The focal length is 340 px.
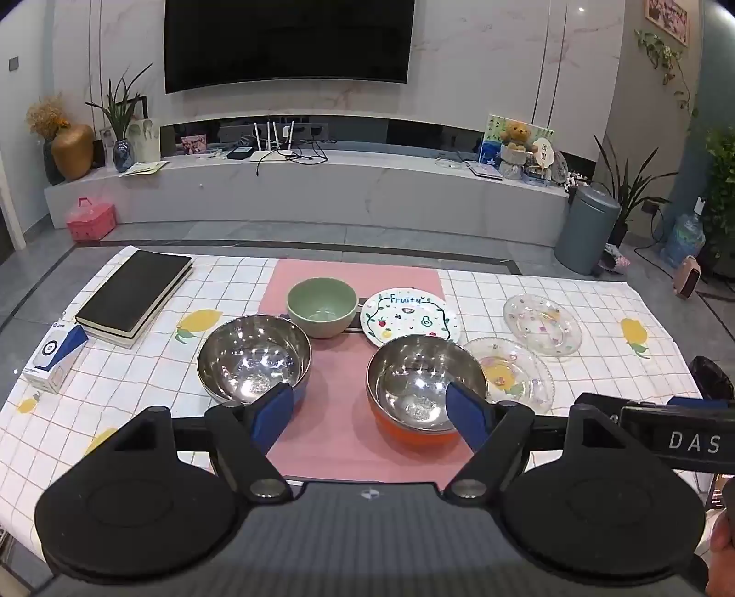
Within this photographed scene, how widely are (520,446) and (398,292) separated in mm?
464

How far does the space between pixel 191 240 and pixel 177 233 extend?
0.151 meters

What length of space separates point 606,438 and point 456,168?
164.6cm

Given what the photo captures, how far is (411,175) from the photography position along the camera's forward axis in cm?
143.6

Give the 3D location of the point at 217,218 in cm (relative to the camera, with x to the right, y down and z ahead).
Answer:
(-75.3, -44.6, 156.2)

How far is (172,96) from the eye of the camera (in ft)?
4.418

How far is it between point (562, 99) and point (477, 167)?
25.21 inches

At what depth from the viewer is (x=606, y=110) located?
1.315 meters

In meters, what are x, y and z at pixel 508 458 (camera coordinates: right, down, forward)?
(0.033, 0.036, 0.071)

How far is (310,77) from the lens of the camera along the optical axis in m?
1.278

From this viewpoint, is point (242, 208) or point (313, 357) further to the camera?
point (242, 208)

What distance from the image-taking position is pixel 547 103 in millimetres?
1357

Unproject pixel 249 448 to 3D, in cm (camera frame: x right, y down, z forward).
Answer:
(-2.9, 3.4, 7.4)

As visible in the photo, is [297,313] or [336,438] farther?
[297,313]

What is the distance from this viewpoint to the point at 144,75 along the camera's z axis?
1224mm

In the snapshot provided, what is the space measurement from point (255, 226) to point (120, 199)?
854 millimetres

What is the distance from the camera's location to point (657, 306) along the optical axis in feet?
4.266

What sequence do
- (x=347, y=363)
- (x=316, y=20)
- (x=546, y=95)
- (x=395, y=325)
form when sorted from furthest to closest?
(x=546, y=95) → (x=316, y=20) → (x=395, y=325) → (x=347, y=363)

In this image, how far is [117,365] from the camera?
1.266ft

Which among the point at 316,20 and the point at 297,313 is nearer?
the point at 297,313

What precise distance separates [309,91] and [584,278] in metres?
1.609

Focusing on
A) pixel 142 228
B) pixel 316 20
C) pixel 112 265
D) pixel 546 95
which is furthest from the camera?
pixel 142 228

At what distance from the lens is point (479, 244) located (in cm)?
155.6
